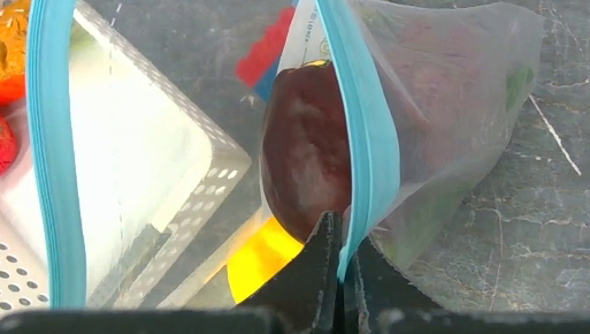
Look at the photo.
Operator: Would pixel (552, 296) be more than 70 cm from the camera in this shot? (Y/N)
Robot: N
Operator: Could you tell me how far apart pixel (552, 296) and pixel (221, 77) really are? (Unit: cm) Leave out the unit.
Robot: 28.9
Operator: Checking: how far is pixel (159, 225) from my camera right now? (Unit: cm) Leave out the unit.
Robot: 30.9
